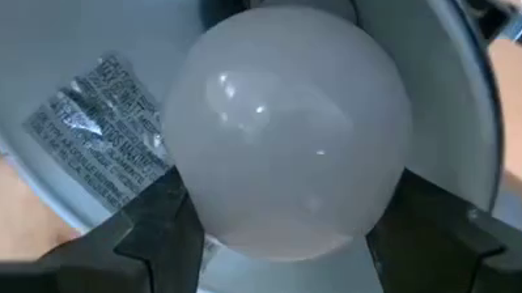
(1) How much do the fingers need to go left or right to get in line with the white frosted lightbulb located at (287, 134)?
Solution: From here, 0.4 centimeters left.
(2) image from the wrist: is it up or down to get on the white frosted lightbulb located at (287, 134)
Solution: Up, in the image.
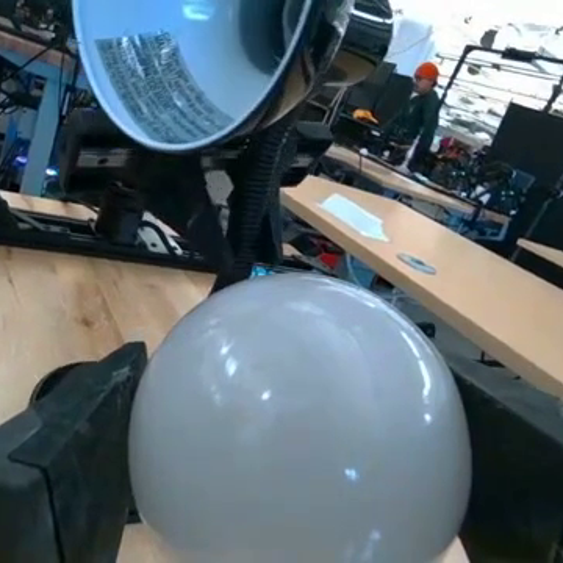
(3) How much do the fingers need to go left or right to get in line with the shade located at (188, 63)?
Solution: From here, 3.3 centimeters left.
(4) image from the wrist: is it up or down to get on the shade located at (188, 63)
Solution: Up, in the image.
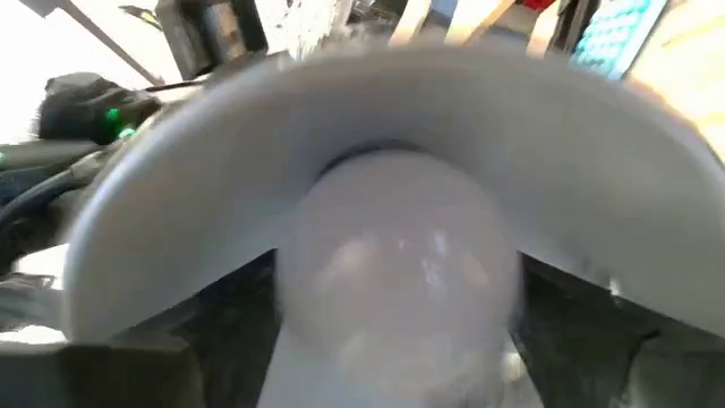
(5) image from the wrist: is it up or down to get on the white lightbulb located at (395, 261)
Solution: Up, in the image.
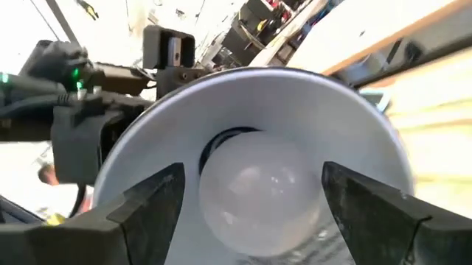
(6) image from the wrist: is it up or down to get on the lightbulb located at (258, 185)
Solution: Down, in the image.
